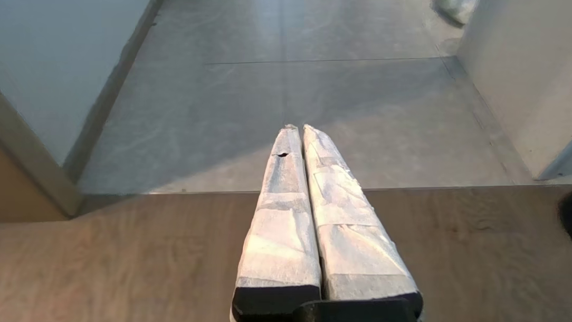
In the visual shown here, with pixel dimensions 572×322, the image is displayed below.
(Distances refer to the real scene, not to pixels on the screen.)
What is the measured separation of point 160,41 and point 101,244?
944 mm

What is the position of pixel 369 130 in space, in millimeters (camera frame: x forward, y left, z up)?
(1080, -256, 94)

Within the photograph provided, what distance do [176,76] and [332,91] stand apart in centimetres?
58.4

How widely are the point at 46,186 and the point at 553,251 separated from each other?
46.76 inches

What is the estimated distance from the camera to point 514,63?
39.74 inches

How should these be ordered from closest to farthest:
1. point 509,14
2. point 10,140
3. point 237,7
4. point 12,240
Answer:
1. point 10,140
2. point 12,240
3. point 509,14
4. point 237,7

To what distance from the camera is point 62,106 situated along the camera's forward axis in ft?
2.91

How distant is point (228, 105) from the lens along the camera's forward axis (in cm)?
116.0

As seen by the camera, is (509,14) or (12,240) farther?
(509,14)

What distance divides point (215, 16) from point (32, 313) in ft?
4.41

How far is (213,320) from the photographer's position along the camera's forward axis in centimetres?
71.2

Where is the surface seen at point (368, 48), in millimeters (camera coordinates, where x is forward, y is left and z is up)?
(1382, -326, 449)

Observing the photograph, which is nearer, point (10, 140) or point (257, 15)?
point (10, 140)

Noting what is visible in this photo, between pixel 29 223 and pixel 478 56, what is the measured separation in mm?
1450

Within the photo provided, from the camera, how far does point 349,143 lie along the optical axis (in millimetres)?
1043

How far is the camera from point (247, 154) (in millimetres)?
1012

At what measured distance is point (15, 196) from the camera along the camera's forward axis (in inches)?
30.60

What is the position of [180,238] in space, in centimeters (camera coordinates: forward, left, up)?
(82.9, 26.0, -19.0)

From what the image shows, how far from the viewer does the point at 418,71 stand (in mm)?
1282

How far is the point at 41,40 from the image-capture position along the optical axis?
804mm

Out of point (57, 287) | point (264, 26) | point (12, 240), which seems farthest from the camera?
point (264, 26)

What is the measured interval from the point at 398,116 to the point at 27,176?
1026mm
